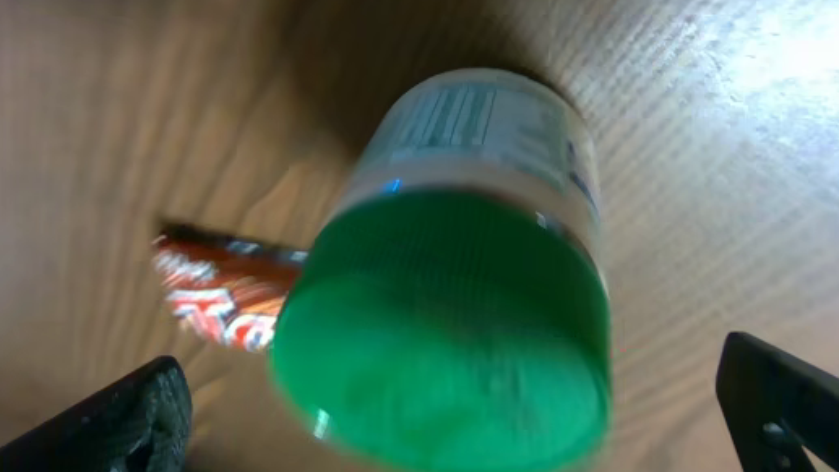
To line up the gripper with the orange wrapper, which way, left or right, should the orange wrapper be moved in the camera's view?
Right.
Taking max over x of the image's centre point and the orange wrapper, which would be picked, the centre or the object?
The centre.
